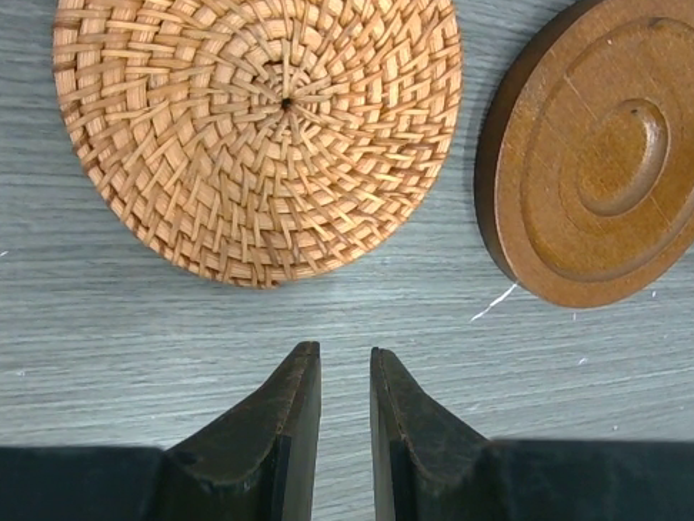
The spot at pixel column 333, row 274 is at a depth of 17.7 centimeters.
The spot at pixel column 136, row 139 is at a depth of 13.7 centimeters.
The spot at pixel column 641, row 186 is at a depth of 20.2 centimeters.
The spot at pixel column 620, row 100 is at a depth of 18.4 centimeters.
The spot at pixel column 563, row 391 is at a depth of 23.9 centimeters.
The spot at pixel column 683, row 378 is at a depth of 26.9 centimeters.
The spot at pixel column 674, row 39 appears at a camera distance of 18.1 centimeters.
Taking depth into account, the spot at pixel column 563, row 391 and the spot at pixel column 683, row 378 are 7.8 centimeters apart.
